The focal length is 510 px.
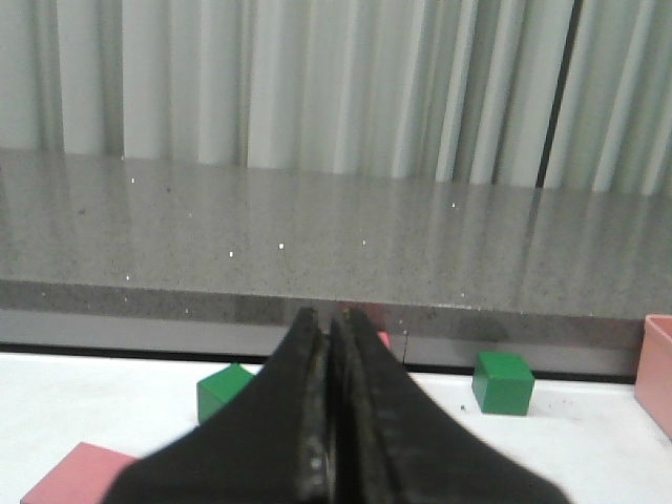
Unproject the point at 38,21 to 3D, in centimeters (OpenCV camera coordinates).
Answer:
(-63.7, -44.2, 110.7)

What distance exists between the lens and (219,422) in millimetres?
71

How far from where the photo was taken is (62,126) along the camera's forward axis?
1.179m

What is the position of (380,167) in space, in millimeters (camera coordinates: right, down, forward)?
(103, -144, 1206)

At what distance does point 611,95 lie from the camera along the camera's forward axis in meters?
1.140

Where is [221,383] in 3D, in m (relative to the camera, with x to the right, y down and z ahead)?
(-0.112, 0.150, 0.499)

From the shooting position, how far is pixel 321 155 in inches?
47.12

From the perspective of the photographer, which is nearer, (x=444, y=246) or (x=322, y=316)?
(x=322, y=316)

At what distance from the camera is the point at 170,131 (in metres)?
1.191

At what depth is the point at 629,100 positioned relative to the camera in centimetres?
113.1

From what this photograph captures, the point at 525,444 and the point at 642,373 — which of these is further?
the point at 642,373

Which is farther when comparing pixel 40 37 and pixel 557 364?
pixel 40 37

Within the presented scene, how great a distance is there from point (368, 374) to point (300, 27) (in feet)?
3.680

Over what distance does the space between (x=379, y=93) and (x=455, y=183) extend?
0.265 m

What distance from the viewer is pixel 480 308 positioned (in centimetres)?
58.9

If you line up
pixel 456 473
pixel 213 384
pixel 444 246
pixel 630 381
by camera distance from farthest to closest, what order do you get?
pixel 444 246, pixel 630 381, pixel 213 384, pixel 456 473

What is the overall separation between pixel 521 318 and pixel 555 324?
4.2 cm

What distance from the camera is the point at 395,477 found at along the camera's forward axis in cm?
6.0

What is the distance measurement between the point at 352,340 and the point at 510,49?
3.733ft

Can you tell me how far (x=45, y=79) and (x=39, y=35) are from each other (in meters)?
0.092

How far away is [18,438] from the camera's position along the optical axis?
18.94 inches

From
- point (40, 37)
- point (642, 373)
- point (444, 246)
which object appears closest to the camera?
point (642, 373)

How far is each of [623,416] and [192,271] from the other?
516mm
